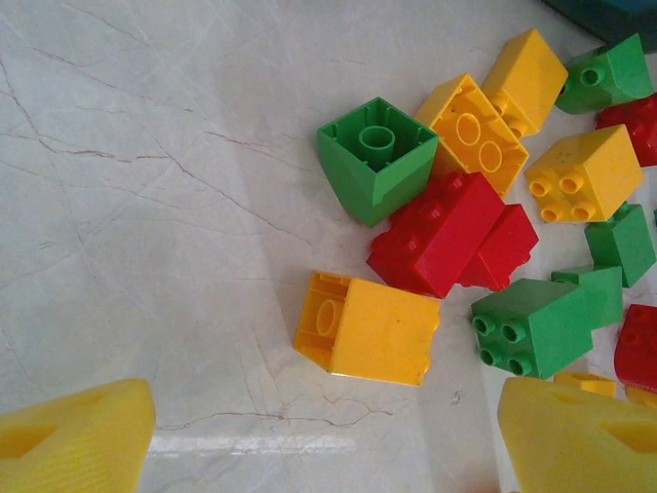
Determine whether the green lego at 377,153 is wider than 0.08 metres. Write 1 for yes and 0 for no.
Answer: 0
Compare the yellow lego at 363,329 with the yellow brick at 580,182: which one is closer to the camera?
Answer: I'd say the yellow lego.
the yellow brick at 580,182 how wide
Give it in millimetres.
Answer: About 51 millimetres, judging by the image.
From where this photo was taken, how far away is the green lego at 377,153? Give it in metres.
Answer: 0.143 metres.
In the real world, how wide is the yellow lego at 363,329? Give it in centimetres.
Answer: Around 3.1 centimetres across.
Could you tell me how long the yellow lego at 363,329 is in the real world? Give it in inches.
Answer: I'd put the yellow lego at 363,329 at 1.9 inches.
